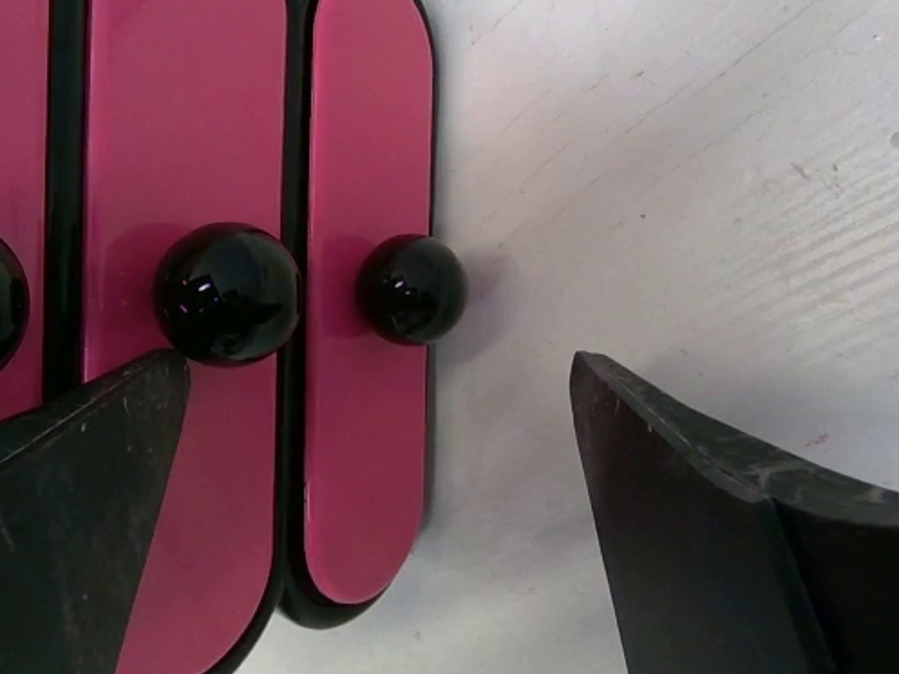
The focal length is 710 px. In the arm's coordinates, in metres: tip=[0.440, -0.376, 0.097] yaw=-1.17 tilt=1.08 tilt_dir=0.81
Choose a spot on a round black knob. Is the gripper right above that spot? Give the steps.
Round black knob: pixel (227, 279)
Going straight down, the gripper lands at: (537, 355)
Error right in the picture ≈ -0.019 m
Error up in the picture ≈ 0.018 m
Picture right, in the arm's axes = (cos(yaw), sin(yaw)) = (cos(-1.17), sin(-1.17)) = (0.390, -0.921)
Picture up, in the arm's axes = (-sin(yaw), cos(yaw)) = (0.921, 0.390)
Move = error right × picture right + error up × picture up = -0.019 × (0.390, -0.921) + 0.018 × (0.921, 0.390) = (0.009, 0.025) m
Target = tip + move = (0.440, -0.376) + (0.009, 0.025) = (0.449, -0.351) m
Distance to move = √(0.009² + 0.025²) = 0.027 m
Lined up (within 0.02 m)? 0.027 ≥ 0.02, so no
